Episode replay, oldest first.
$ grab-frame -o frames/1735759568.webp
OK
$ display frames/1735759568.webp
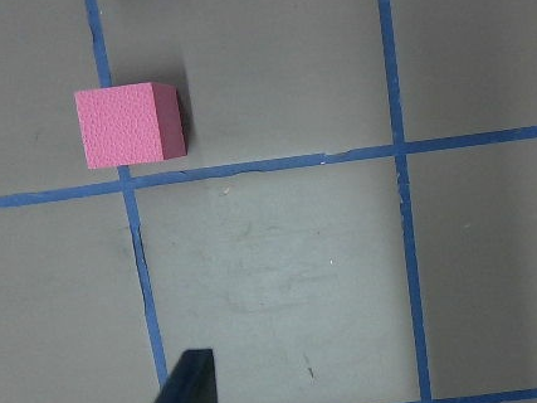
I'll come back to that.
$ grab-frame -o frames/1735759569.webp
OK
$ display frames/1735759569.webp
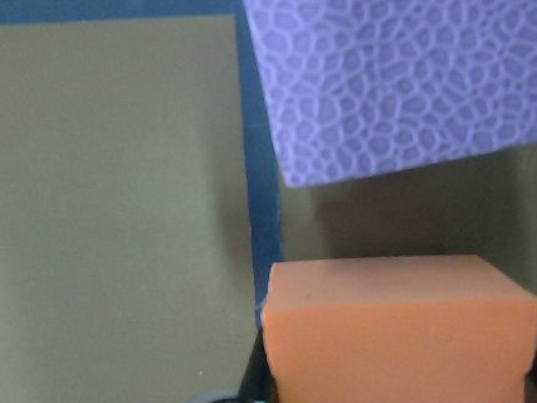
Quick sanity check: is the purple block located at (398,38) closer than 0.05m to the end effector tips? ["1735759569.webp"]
no
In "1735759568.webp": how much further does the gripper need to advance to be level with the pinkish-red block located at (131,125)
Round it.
roughly 0.29m
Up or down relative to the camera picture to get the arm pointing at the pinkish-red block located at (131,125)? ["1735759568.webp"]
up
